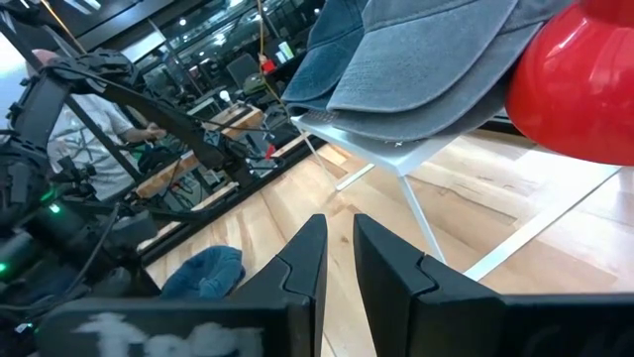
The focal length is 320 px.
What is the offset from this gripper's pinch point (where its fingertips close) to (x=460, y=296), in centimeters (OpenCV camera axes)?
(1.6, 0.3, -5.1)

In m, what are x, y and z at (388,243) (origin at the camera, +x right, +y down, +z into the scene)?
(0.019, 0.017, 0.082)

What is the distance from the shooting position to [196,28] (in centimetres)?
425.8

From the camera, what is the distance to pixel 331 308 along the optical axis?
0.36 metres

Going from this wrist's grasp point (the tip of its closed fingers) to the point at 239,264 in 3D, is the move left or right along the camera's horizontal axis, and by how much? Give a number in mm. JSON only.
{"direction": "left", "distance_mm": 125}

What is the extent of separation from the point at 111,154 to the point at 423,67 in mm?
2164

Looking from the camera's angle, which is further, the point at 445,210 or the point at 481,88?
the point at 445,210

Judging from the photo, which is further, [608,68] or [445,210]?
[445,210]

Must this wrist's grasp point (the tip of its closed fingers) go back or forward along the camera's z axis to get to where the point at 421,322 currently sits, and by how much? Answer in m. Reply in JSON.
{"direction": "back", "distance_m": 0.051}

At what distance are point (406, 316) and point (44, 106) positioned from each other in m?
0.55

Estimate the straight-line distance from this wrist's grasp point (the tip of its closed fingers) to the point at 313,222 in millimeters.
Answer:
17

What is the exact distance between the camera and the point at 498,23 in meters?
0.20

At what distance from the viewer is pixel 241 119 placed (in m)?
1.86

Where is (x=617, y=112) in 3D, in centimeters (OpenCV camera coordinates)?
(15.6, -3.3, 16.5)

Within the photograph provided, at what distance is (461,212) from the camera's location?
0.38 m

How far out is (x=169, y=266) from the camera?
27.03 inches

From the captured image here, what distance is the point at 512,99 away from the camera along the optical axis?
0.700ft

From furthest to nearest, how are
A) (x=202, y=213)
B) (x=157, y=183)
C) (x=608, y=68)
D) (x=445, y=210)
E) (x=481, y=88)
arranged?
(x=157, y=183), (x=202, y=213), (x=445, y=210), (x=481, y=88), (x=608, y=68)

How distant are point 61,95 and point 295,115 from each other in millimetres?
344

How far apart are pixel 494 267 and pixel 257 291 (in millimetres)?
308

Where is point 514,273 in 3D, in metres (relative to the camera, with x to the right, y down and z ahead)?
(0.178, 0.086, 0.287)

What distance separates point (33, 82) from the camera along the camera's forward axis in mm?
445

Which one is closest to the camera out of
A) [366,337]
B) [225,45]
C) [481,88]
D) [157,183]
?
[481,88]

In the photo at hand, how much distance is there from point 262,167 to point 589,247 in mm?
671

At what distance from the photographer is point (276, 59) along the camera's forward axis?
184.02 inches

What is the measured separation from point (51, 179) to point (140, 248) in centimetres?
45.6

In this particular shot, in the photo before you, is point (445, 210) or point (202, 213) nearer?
point (445, 210)
